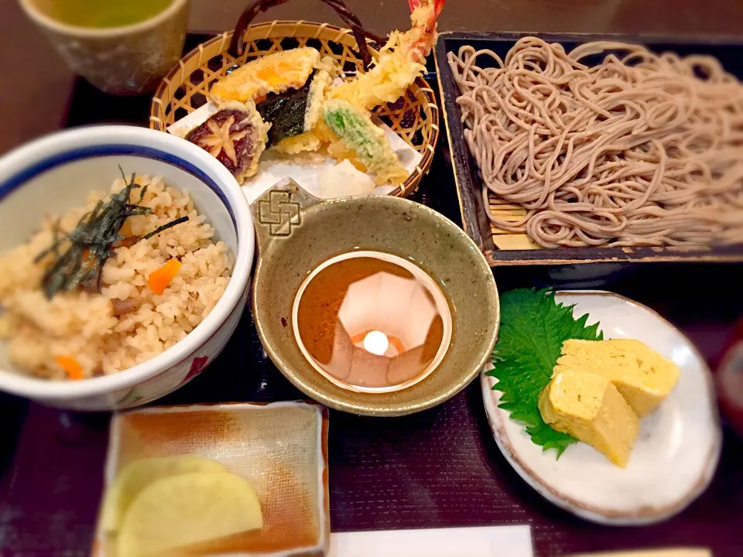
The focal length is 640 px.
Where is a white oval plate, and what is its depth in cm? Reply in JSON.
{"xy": [656, 445], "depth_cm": 30.6}
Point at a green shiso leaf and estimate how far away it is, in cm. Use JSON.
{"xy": [534, 357], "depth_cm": 32.7}
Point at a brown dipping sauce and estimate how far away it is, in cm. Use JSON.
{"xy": [371, 322], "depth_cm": 34.4}
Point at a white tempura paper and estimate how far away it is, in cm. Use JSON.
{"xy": [290, 167], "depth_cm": 40.4}
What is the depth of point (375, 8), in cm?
39.8
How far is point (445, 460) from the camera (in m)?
0.318
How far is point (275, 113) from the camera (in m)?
0.386
